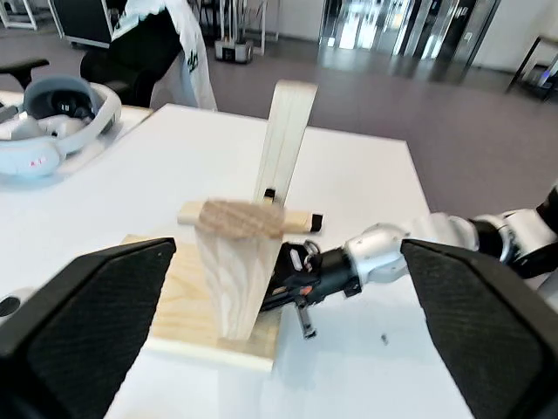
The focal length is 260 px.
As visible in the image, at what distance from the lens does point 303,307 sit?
302mm

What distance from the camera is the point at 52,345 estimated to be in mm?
48

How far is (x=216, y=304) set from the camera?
0.24 m

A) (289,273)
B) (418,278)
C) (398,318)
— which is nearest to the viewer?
(418,278)

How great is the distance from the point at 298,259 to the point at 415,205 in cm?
36.9

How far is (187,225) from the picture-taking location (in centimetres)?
43.5

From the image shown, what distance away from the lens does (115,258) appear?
0.07m

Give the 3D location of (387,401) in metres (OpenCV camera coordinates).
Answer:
(0.107, 0.180, 0.277)

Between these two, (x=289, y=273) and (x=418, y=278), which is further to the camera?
(x=289, y=273)

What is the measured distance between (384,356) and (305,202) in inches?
11.41

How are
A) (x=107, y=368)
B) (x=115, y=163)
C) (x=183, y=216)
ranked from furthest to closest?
(x=115, y=163) > (x=183, y=216) > (x=107, y=368)

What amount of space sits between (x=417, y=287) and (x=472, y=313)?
0.03 metres

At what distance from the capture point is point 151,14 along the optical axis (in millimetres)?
1405

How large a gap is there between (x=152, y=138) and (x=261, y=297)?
1.853ft

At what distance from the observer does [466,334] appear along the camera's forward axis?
0.211 ft

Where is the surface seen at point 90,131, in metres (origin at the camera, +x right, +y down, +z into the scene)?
(-0.386, -0.193, 0.526)

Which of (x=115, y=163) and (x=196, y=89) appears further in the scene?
(x=196, y=89)

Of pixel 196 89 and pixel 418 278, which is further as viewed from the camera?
pixel 196 89

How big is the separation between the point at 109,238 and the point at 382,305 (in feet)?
1.34

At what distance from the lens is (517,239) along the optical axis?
0.29 meters

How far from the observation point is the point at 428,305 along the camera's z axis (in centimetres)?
8.2

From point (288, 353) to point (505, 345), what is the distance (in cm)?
27.8

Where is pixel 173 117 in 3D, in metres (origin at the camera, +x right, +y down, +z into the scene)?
(-0.302, -0.301, 0.716)
